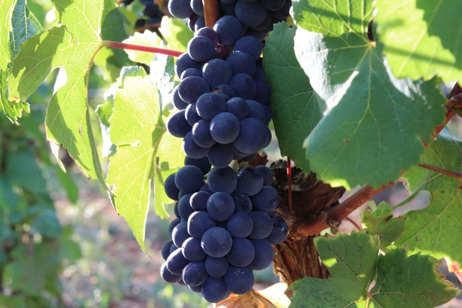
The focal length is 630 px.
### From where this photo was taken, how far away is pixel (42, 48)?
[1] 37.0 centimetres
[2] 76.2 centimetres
[1] 37.0 centimetres

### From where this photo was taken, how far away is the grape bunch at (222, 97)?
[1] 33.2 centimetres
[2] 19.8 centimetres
[1] 33.2 centimetres

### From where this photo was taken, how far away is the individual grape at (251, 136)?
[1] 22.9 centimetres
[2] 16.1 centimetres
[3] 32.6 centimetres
[3] 32.6 centimetres

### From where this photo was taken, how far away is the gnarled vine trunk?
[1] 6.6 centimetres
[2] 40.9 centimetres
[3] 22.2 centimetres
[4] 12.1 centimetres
[2] 40.9 centimetres

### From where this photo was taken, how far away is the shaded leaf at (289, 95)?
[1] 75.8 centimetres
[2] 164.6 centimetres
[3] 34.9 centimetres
[3] 34.9 centimetres

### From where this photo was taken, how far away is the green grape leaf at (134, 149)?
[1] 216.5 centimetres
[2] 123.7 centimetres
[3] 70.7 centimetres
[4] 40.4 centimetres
[4] 40.4 centimetres

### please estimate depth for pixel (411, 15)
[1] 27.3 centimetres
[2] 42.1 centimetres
[1] 27.3 centimetres

